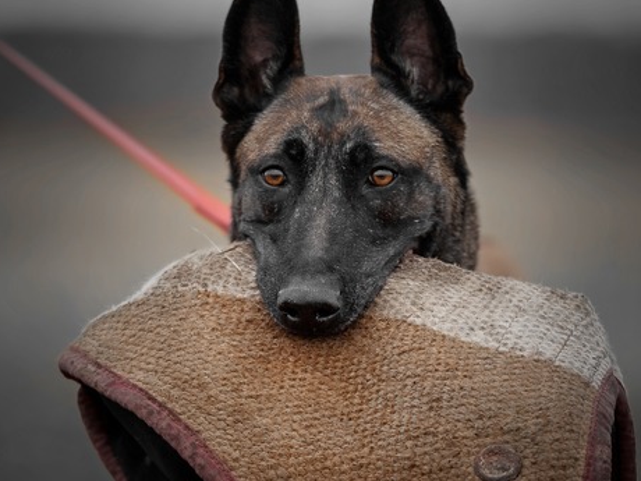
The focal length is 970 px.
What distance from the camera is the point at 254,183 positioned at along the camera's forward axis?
3.15 metres

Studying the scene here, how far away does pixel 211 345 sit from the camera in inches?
99.3

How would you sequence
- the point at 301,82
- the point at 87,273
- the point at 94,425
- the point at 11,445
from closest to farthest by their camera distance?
the point at 94,425 → the point at 301,82 → the point at 11,445 → the point at 87,273

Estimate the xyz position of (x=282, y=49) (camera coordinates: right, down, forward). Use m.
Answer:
(-0.13, -0.67, 3.45)

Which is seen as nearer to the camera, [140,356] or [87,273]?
[140,356]

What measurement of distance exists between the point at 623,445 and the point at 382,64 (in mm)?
1564

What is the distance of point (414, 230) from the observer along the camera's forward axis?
3.06 metres

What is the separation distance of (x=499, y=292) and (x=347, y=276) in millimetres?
418

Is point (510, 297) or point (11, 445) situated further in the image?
point (11, 445)

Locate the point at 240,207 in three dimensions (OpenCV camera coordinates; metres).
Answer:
(-0.26, -0.11, 3.20)

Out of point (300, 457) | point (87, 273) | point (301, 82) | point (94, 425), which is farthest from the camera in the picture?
point (87, 273)

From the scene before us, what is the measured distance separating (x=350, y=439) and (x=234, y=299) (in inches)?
21.8

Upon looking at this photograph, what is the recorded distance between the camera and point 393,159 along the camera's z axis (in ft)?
10.1

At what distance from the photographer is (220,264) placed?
109 inches

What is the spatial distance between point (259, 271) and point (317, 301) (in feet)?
1.02

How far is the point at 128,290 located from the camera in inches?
334

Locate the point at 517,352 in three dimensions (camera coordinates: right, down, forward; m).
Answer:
(0.49, 0.28, 2.41)

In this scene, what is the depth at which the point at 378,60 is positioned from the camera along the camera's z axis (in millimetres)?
3412

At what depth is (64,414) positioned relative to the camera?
6.55 meters

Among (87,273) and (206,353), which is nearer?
(206,353)

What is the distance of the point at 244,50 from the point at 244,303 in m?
1.20

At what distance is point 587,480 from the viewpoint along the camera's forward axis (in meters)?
2.20

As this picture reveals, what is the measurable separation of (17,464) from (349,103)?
145 inches
